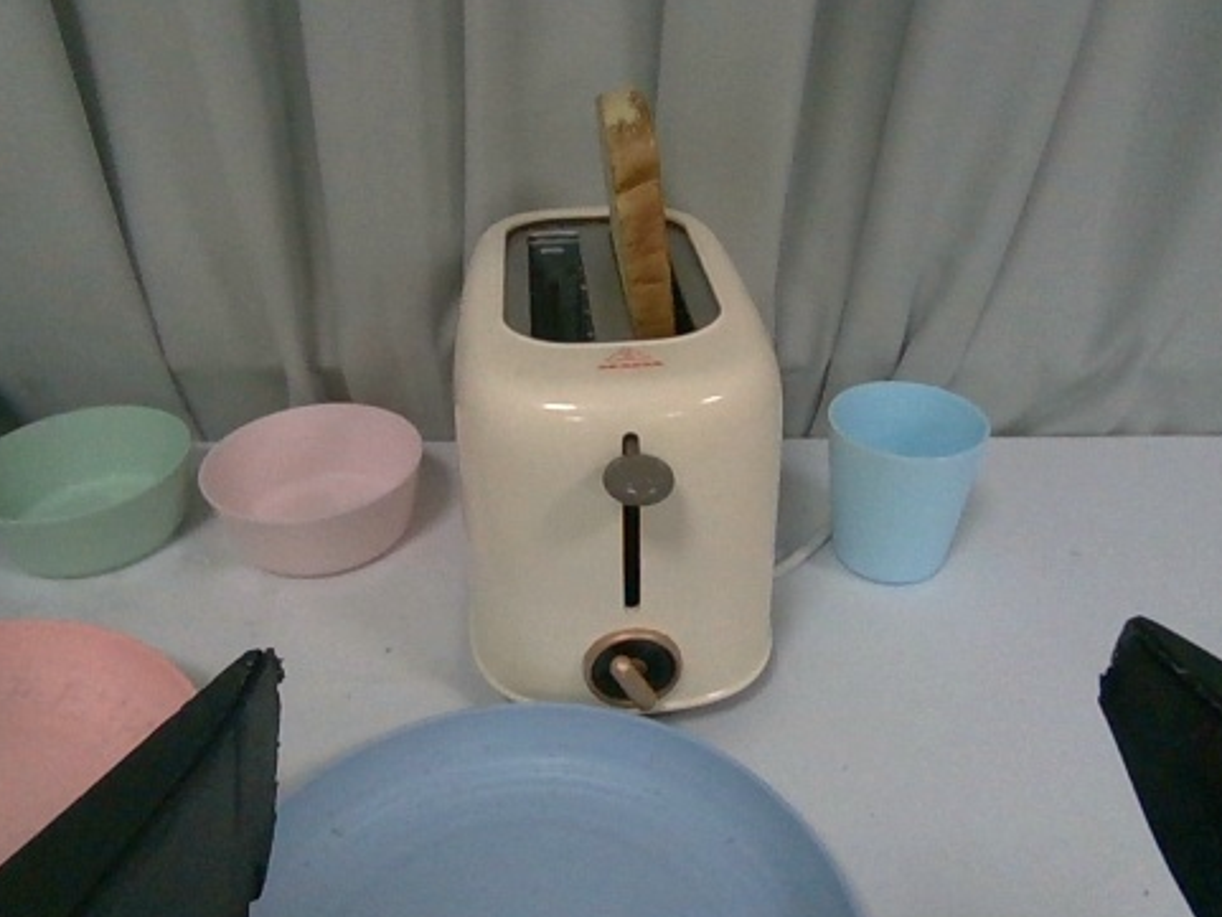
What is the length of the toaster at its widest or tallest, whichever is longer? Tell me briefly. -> About 19 cm, I think.
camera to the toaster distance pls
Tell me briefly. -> Approximately 36 cm.
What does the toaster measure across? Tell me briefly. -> My estimate is 12 cm.
